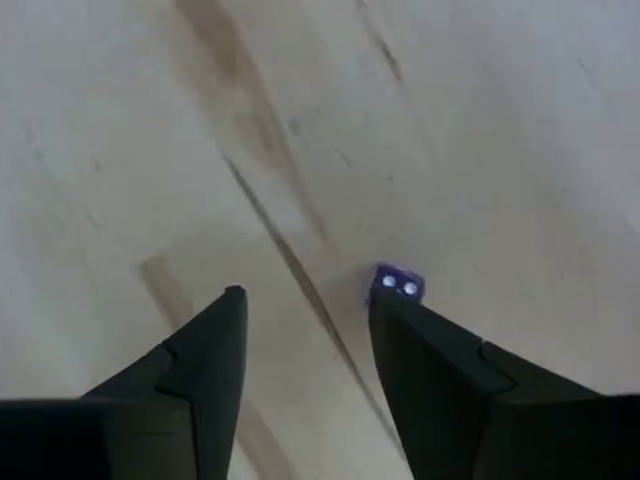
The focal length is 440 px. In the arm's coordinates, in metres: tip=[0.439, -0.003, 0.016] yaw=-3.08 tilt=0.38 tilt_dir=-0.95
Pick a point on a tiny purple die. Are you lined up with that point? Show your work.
Tiny purple die: at (407, 279)
Where the gripper would land: (327, 297)
Error right in the image ≈ 0.023 m
Error up in the image ≈ 0.007 m
Image right, in the arm's axes = (cos(yaw), sin(yaw)) = (cos(-3.08), sin(-3.08)) = (-0.998, -0.062)
Image up, in the arm's axes = (-sin(yaw), cos(yaw)) = (0.062, -0.998)
Move = error right × image right + error up × image up = 0.023 × (-0.998, -0.062) + 0.007 × (0.062, -0.998) = (-0.023, -0.008) m
New position = tip + move = (0.439, -0.003) + (-0.023, -0.008) = (0.416, -0.011) m
Distance to move = √((-0.023)² + (-0.008)²) = 0.024 m
Lined up (within 0.02 m)? 0.024 ≥ 0.02, so no
